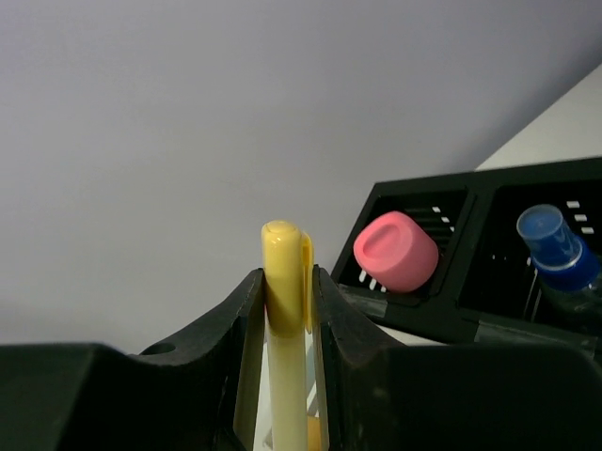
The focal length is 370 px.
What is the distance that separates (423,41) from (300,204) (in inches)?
8.05

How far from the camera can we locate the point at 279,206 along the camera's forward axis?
1.385ft

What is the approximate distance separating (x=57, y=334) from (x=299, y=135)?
1.332ft

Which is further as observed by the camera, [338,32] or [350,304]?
[338,32]

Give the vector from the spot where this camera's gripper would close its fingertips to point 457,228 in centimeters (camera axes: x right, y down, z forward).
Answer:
(9.3, -1.9, 6.0)

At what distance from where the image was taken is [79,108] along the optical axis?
0.337 metres

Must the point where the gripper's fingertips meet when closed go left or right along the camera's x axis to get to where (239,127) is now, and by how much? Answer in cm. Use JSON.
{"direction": "left", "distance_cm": 5.8}

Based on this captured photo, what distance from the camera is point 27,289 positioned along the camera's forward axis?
0.436 metres

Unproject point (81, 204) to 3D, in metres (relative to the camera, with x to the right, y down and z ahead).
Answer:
(-0.233, -0.025, 0.387)

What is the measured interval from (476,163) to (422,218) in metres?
0.212

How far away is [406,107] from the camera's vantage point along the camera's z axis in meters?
0.381

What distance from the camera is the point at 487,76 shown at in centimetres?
37.5

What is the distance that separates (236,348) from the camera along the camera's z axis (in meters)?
0.088

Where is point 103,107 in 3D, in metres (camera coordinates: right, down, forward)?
(-0.183, -0.111, 0.339)

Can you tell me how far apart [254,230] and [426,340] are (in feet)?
0.929

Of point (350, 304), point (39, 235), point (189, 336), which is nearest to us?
point (189, 336)

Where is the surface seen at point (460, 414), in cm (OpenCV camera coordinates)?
(1.3, 1.5, 3.0)

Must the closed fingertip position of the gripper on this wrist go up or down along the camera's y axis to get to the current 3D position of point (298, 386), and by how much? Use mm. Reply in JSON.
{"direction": "down", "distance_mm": 50}

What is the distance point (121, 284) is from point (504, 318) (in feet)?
1.393

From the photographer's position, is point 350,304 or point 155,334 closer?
point 350,304

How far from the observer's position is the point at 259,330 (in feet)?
0.420

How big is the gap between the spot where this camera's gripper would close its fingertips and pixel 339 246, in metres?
0.319

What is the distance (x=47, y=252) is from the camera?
1.354 feet

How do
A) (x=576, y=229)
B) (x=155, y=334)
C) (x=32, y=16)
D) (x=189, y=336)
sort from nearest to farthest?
(x=189, y=336) → (x=576, y=229) → (x=32, y=16) → (x=155, y=334)

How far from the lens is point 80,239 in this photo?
0.410 metres

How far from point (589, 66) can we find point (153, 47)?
434 mm

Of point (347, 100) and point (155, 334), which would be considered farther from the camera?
point (155, 334)
